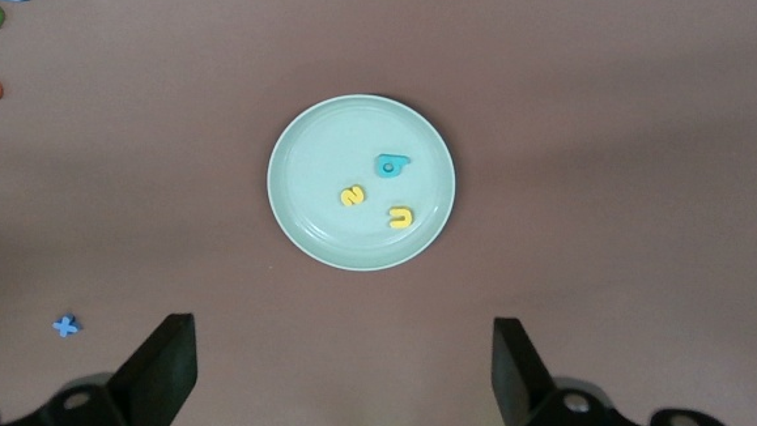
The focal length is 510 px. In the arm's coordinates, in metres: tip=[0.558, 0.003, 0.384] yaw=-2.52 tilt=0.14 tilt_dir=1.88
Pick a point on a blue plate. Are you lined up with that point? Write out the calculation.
Blue plate: pixel (360, 162)
Going straight down, the gripper lands at: (383, 112)
Offset right in the image ≈ -0.026 m
Offset up in the image ≈ -0.055 m
Image right, in the arm's axes = (cos(yaw), sin(yaw)) = (cos(-2.52), sin(-2.52)) = (-0.813, -0.582)
Image up, in the arm's axes = (-sin(yaw), cos(yaw)) = (0.582, -0.813)
Move = offset right × image right + offset up × image up = -0.026 × (-0.813, -0.582) + (-0.055) × (0.582, -0.813) = (-0.011, 0.060) m
New position = tip + move = (0.558, 0.003) + (-0.011, 0.060) = (0.547, 0.063) m
Distance to move = √((-0.011)² + 0.060²) = 0.061 m
Lined up (within 0.02 m)? 0.061 ≥ 0.02, so no
